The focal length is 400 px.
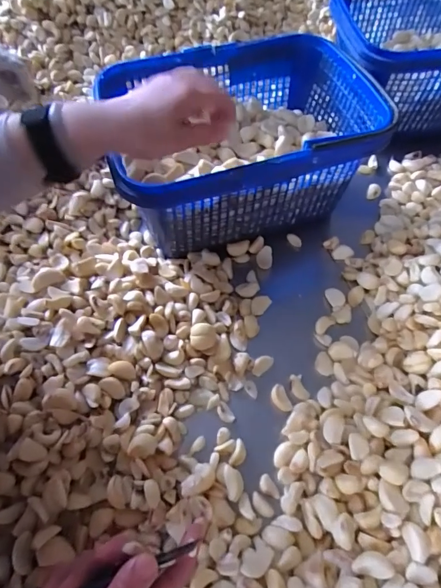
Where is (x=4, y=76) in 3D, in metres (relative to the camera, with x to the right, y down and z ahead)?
(-0.356, -0.360, 0.634)

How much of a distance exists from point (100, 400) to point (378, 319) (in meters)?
0.337

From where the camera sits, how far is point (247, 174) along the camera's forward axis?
1.332 ft

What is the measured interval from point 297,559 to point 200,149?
17.92 inches

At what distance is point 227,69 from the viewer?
0.541 m

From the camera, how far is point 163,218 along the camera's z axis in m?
0.451

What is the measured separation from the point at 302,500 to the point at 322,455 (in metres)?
0.046

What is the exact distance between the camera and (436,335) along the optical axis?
1.451 feet

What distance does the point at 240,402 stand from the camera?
0.460m

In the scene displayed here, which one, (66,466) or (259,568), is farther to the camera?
(66,466)

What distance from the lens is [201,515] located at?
1.293 ft

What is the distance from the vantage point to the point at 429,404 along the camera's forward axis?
410 millimetres

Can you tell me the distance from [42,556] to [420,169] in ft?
2.278

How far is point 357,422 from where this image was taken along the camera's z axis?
0.420m

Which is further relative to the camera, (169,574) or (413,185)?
(413,185)

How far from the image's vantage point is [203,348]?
0.467 m

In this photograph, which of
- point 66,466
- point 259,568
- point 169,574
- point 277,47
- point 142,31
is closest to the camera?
point 169,574

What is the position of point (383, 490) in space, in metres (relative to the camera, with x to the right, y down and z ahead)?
(0.149, 0.178, 0.378)

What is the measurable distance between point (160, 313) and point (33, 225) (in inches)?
9.08

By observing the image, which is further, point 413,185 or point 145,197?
point 413,185

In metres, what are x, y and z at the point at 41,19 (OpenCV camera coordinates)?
(-0.333, -0.510, 0.705)

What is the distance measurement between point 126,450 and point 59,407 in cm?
8.1

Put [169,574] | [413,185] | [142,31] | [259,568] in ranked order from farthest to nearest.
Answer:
[142,31] → [413,185] → [259,568] → [169,574]
